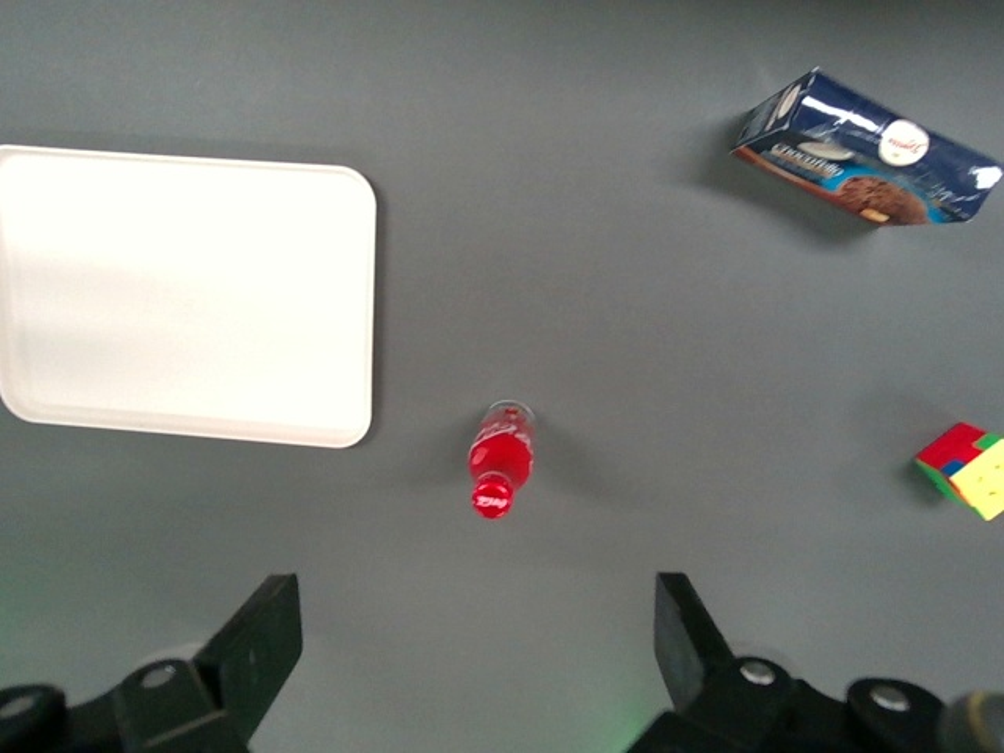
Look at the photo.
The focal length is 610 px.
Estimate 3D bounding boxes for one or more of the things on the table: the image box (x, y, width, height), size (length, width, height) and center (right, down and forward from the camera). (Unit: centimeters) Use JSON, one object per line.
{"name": "red soda bottle", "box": [467, 400, 68, 119], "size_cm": [4.8, 3.9, 18.7], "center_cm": [0.1, 5.9, 50.7]}

